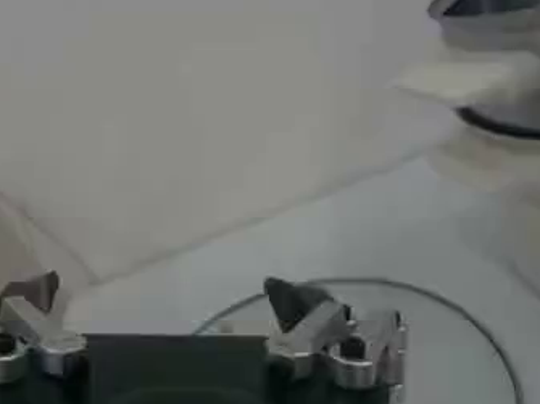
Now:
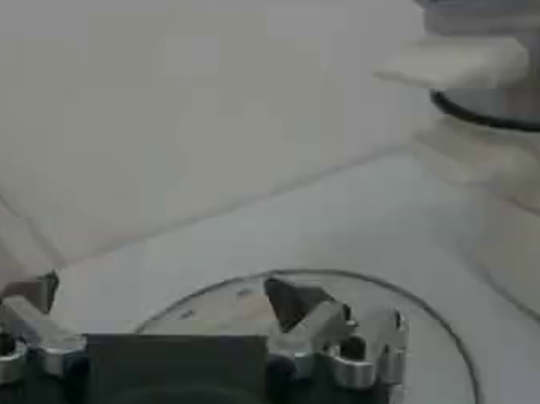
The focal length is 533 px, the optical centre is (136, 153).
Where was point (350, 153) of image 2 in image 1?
[377, 159]
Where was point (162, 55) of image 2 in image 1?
[184, 75]
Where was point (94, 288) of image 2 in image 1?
[132, 307]
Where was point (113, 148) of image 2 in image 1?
[142, 168]
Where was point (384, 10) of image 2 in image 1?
[402, 17]
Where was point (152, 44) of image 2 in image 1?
[174, 65]
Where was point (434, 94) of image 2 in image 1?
[456, 104]
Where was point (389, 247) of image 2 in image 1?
[422, 253]
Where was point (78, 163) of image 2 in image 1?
[108, 184]
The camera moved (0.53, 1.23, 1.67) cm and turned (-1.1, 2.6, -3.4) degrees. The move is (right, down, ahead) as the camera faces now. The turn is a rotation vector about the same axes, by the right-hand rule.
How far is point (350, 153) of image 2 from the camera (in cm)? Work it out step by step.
Match in image 1: (377, 159)
Lens distortion: small
With the camera's turn undone = (377, 159) rotated by (1.1, -2.6, 3.4) degrees = (348, 162)
Disparity in y = 162 − 153 = 9 px, too small to triangulate
Depth ≈ 66.8 cm
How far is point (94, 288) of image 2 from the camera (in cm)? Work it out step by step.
Match in image 1: (132, 307)
Lens distortion: small
With the camera's turn undone = (132, 307) rotated by (1.1, -2.6, 3.4) degrees = (99, 295)
Disparity in y = 295 − 288 = 7 px, too small to triangulate
Depth ≈ 63.7 cm
